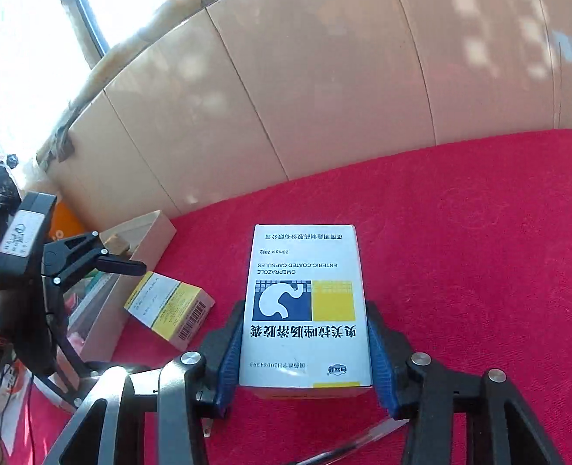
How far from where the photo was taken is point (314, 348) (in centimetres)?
9.4

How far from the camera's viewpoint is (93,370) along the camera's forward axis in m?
0.138

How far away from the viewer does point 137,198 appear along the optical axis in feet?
1.396

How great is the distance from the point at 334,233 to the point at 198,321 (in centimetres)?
15.6

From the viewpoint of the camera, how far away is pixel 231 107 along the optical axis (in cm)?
30.3

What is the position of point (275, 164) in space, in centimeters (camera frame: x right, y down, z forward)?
(-1.5, -8.9, 34.7)

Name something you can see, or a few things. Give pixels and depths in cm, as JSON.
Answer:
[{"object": "pen", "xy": [308, 464], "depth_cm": 10.2}, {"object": "white tray", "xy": [147, 238], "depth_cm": 33.2}]

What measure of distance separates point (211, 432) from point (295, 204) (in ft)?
0.777

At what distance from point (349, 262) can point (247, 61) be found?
26.4 centimetres

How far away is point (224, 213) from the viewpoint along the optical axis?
0.360 m

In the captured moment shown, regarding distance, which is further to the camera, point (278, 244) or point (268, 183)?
point (268, 183)

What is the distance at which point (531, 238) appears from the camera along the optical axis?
5.33 inches

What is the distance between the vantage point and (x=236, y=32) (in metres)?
0.238

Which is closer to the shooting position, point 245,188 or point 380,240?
point 380,240

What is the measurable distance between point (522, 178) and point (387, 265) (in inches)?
6.58

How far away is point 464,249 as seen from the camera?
0.162 m

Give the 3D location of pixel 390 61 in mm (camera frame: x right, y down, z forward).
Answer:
(109, -189, 233)

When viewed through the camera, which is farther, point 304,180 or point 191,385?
point 304,180
